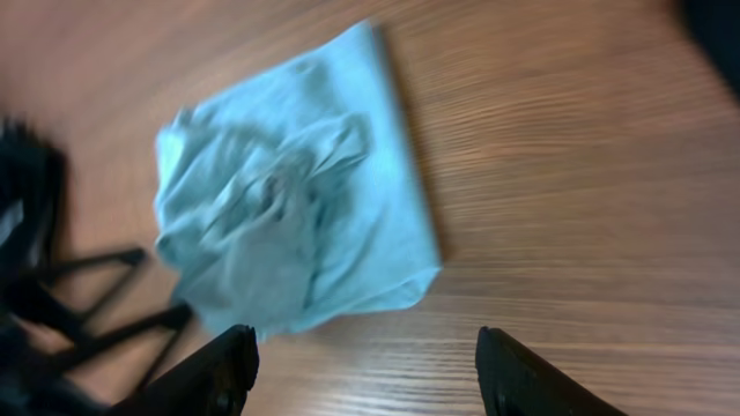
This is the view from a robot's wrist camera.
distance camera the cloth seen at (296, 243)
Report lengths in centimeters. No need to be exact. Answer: I'd estimate 29 centimeters.
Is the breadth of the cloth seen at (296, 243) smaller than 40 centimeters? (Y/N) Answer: Y.
